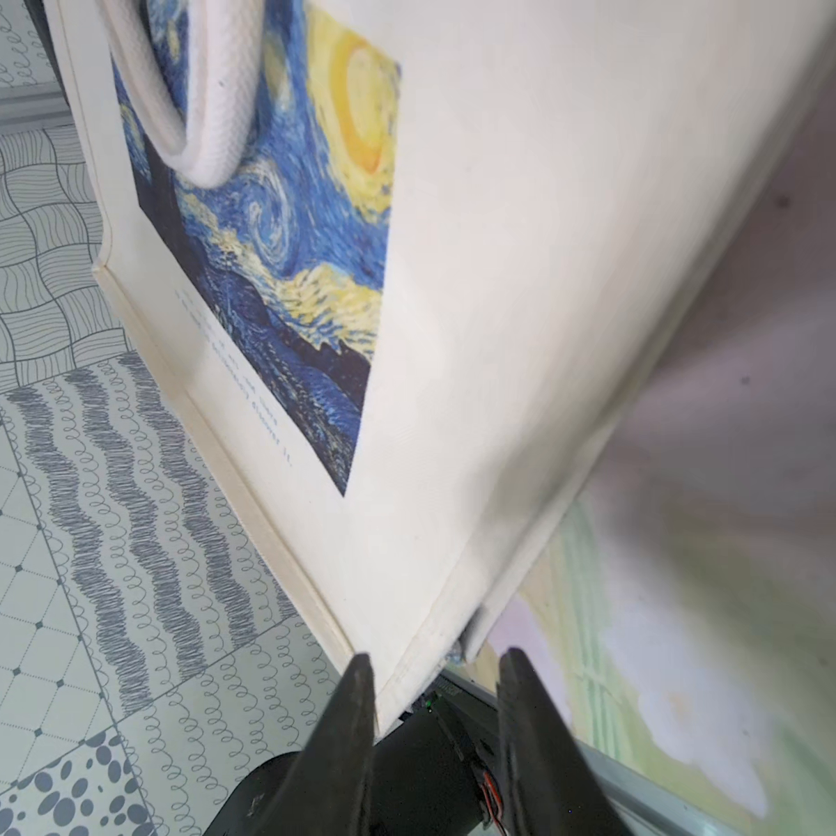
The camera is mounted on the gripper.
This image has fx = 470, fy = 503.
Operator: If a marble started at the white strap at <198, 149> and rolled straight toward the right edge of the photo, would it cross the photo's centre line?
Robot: yes
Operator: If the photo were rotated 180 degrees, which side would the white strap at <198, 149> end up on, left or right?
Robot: right
